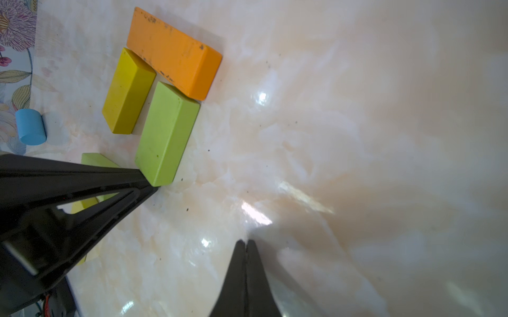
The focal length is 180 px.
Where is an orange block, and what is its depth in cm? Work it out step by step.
Pixel: (184, 60)
Endpoints: (159, 72), (181, 32)
Apparent span = √((181 - 159)² + (72 - 32)²) = 46 px
Real span ≈ 2.8 cm
Depth = focal length · real span / apparent span = 180 · 2.8 / 46 = 11.0 cm
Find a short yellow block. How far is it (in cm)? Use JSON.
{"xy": [135, 74], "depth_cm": 13.1}
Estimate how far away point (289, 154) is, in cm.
8.7
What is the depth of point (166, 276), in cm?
13.7
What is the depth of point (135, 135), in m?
0.159
